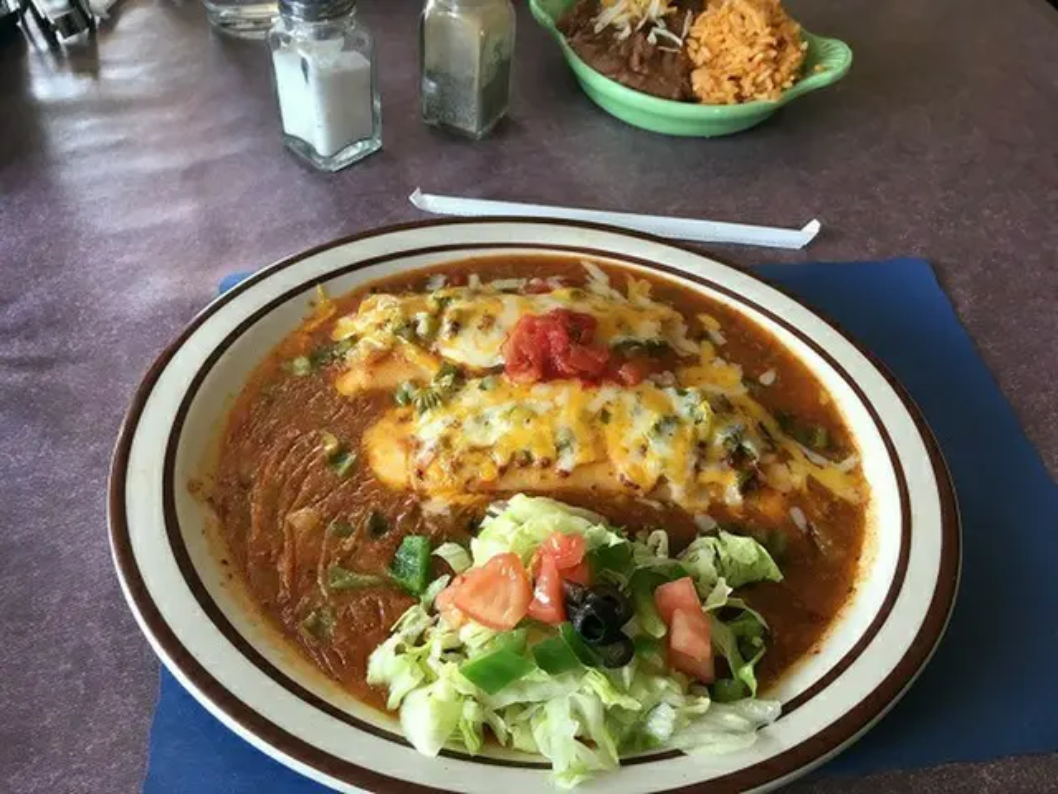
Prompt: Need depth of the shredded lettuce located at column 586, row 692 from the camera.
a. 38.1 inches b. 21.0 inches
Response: b. 21.0 inches

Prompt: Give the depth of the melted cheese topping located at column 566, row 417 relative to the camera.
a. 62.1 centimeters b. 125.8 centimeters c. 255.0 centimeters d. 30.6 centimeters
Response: a. 62.1 centimeters

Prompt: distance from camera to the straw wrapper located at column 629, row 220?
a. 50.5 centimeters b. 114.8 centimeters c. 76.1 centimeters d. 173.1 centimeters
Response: c. 76.1 centimeters

